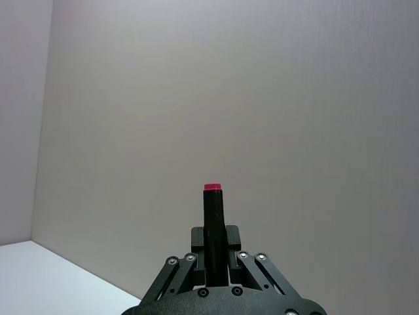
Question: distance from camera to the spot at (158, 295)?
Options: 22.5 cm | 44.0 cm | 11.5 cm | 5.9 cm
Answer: 11.5 cm

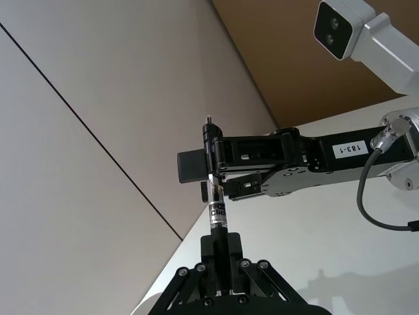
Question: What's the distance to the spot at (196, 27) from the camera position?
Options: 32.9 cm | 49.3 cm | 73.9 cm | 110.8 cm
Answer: 73.9 cm

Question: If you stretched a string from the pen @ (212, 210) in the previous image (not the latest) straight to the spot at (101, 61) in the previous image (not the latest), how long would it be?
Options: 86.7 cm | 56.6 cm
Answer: 56.6 cm

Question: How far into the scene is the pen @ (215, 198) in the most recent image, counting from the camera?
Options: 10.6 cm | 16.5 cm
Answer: 16.5 cm

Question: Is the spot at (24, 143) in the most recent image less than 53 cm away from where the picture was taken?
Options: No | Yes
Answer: Yes

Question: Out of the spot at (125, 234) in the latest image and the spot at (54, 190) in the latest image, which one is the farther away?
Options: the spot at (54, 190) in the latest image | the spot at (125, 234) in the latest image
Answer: the spot at (125, 234) in the latest image

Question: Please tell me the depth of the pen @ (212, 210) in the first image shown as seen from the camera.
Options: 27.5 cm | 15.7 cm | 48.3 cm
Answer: 15.7 cm

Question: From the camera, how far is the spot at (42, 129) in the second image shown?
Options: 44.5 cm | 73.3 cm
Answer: 44.5 cm

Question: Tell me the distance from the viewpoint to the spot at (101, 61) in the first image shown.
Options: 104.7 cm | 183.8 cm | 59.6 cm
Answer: 59.6 cm

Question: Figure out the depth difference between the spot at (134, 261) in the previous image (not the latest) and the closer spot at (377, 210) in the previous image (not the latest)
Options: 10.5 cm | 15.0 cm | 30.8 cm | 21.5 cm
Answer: 21.5 cm

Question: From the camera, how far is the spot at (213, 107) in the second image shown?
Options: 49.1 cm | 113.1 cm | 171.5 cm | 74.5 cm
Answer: 74.5 cm

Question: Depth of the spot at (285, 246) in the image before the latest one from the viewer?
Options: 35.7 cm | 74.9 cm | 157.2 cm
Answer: 35.7 cm

